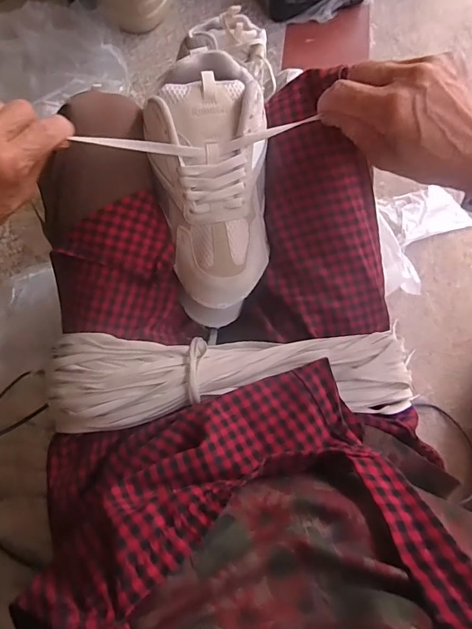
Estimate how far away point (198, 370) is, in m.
0.342
